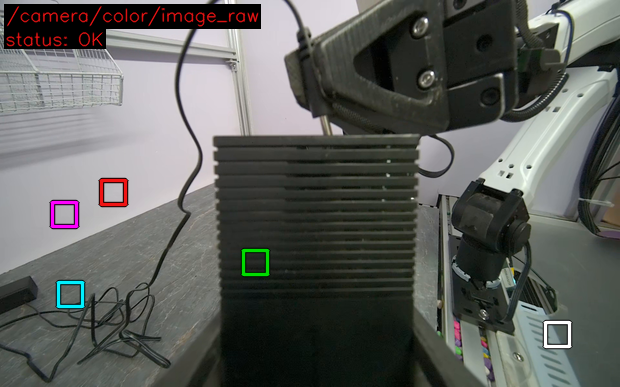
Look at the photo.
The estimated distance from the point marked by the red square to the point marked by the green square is 0.686m.
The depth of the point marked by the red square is 0.549m.
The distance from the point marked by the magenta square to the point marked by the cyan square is 0.222m.
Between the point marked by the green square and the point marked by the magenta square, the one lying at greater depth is the point marked by the magenta square.
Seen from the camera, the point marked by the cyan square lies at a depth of 0.356m.
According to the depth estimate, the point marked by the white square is 0.286m from the camera.
